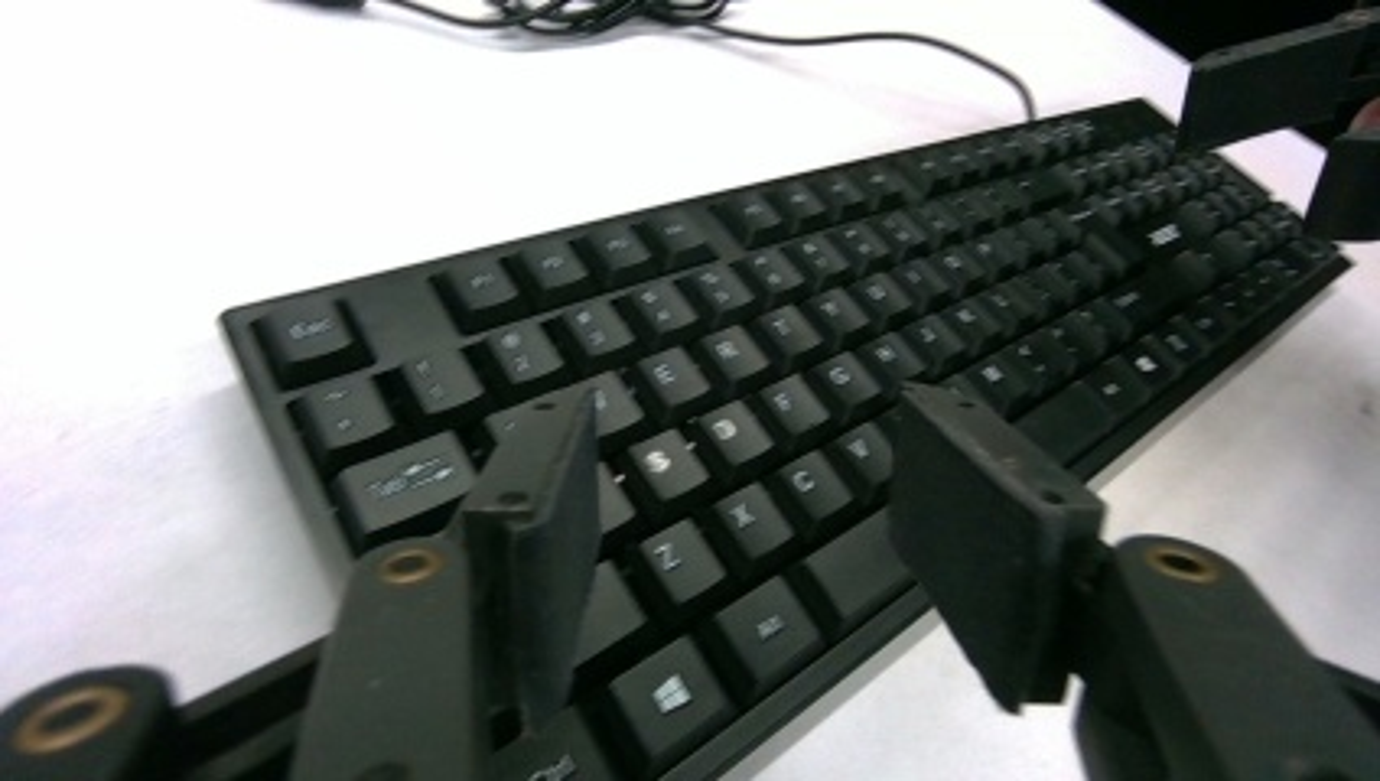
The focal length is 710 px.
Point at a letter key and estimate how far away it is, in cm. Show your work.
Pixel: (740, 431)
Edges: (717, 412), (749, 476)
Apparent size = sqrt((749 - 717)**2 + (476 - 412)**2) = 72 px
Real size ~ 1.6 cm
Distance from the camera = focal length * real size / apparent size = 710 * 1.6 / 72 = 15.8 cm
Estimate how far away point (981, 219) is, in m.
0.243
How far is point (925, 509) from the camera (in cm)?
9.1
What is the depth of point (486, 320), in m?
0.162
